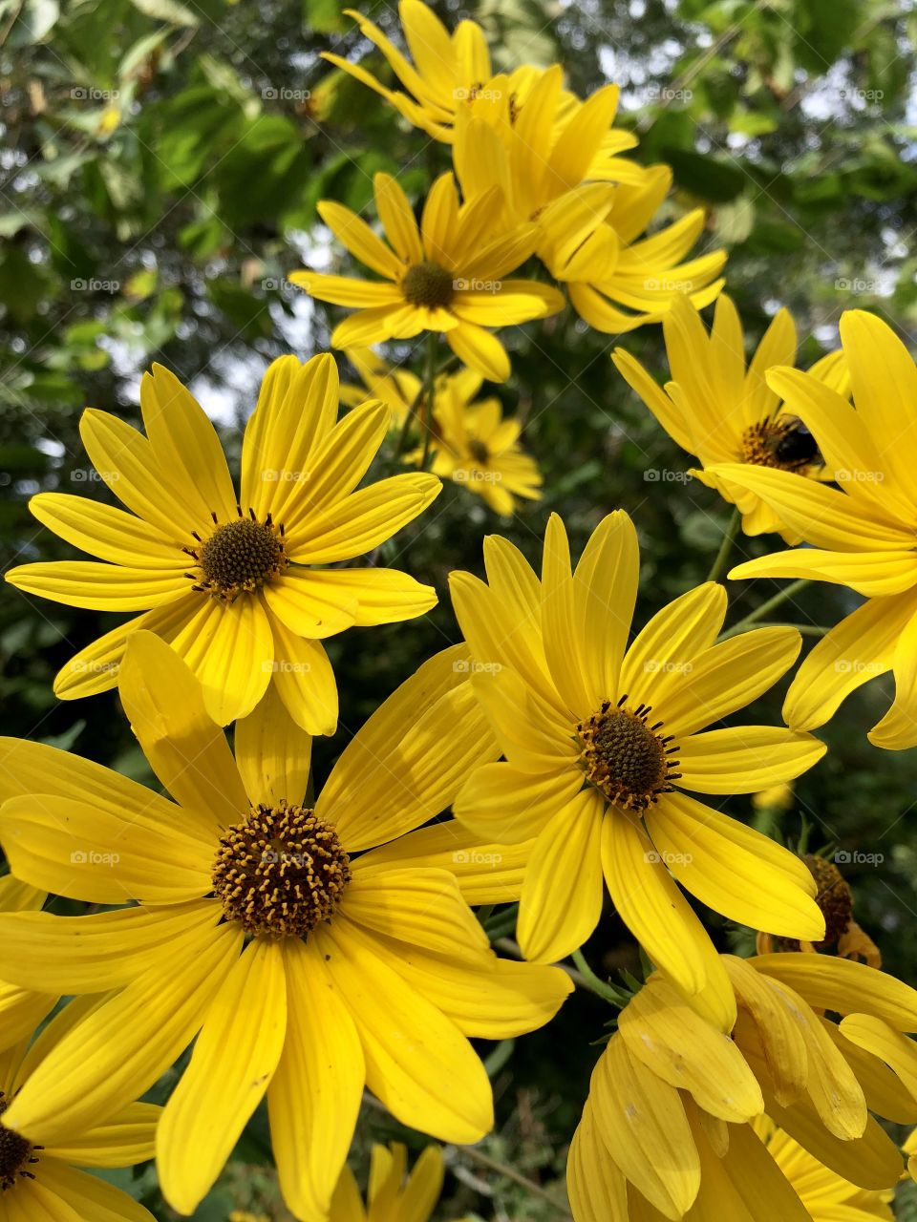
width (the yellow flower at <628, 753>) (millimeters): 70
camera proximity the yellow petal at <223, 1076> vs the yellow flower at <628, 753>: yellow petal
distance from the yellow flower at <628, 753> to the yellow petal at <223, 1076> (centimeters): 6.5
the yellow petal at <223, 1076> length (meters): 0.033
